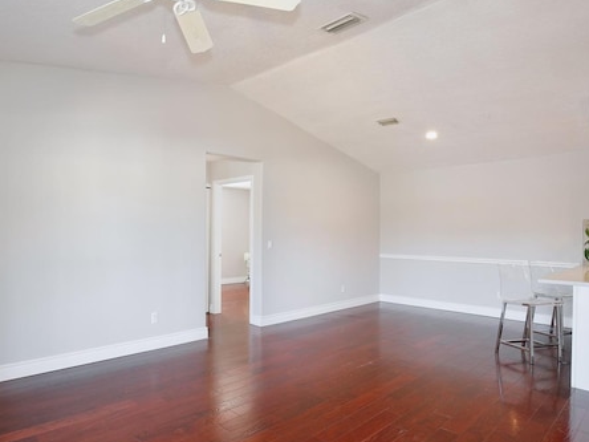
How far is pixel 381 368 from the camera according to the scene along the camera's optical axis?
4.18 m

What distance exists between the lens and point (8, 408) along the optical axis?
9.42 ft

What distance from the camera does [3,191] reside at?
11.0 ft

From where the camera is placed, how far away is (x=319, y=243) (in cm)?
653

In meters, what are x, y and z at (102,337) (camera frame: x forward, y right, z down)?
(3.98, -1.99, 1.21)

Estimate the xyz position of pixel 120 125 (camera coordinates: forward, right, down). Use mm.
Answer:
(4132, -1866, -1019)

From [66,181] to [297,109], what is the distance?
3.21 meters

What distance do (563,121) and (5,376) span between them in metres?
6.63

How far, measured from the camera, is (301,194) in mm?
6257

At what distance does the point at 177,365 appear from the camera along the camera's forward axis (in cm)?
395

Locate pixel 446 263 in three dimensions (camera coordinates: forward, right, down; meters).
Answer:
(7.24, 2.52, 0.72)

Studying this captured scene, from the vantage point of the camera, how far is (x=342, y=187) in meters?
7.06

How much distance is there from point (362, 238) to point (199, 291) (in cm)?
359

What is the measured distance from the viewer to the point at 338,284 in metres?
6.95

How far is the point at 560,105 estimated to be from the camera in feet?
16.3

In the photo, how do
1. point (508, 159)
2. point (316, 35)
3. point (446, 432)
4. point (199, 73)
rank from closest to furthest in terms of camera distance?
point (446, 432) < point (316, 35) < point (199, 73) < point (508, 159)

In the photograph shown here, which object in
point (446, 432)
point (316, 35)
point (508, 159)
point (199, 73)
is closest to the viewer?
point (446, 432)

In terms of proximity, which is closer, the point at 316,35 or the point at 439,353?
the point at 316,35

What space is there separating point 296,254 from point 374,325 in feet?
4.91

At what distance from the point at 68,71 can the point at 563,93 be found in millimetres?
5114

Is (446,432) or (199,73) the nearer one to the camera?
(446,432)

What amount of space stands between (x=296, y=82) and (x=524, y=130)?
3.05 m

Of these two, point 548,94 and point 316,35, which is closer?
point 316,35
